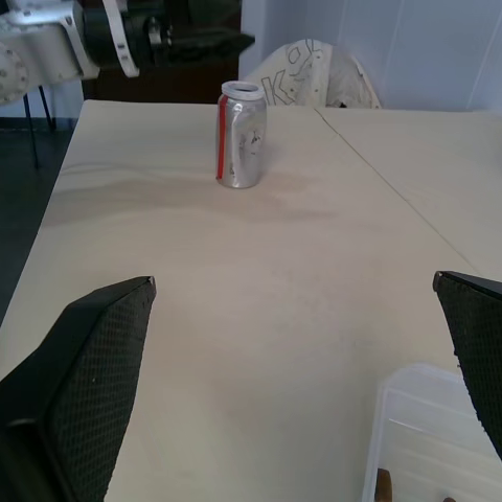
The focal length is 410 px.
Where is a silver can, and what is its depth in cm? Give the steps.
Position in the image: (241, 136)
Edges: (240, 188), (242, 82)
Size in the image = √((242 − 240)² + (188 − 82)²) = 106 px
True size ≈ 11.3 cm
Distance = focal length × true size ÷ size in the image = 410 × 11.3 ÷ 106 = 43.7 cm
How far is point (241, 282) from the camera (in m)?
0.34
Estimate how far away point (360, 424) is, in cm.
24.0
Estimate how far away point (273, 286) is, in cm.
34.0
